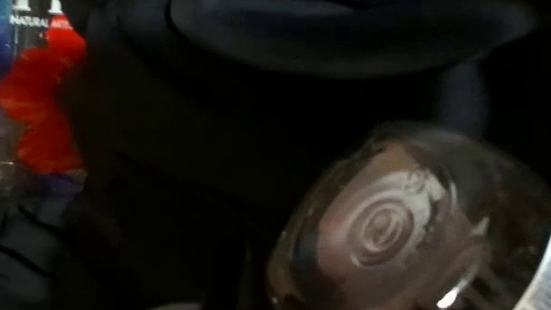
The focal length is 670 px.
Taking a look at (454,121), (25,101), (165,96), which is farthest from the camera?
(25,101)

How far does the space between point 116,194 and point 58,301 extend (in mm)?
44

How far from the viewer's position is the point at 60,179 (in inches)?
10.80

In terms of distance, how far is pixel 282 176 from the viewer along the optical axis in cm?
20.0

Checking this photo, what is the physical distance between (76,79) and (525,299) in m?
0.17

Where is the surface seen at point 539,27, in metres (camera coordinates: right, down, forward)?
(0.064, -0.031, 0.162)

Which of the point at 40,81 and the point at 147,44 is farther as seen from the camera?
the point at 40,81

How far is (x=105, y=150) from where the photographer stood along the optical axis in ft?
0.75

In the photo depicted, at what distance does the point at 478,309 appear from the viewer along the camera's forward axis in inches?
5.08

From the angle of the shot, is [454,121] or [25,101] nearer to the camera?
[454,121]

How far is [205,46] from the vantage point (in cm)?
19.3

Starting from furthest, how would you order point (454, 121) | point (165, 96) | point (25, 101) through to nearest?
point (25, 101) → point (165, 96) → point (454, 121)

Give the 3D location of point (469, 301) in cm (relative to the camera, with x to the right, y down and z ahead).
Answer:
(3.8, 2.9, 13.0)

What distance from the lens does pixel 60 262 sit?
0.26 meters

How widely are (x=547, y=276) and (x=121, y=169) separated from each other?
0.14 m

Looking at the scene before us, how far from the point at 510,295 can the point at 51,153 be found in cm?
19.2

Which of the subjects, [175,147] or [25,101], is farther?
[25,101]

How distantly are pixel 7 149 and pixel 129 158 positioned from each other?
6.9 cm

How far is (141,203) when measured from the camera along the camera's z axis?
22.9cm

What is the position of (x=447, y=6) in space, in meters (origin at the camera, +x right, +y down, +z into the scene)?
(0.042, -0.036, 0.167)

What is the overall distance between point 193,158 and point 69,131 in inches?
3.04

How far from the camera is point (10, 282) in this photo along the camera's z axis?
253 millimetres

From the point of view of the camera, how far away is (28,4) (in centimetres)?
25.2
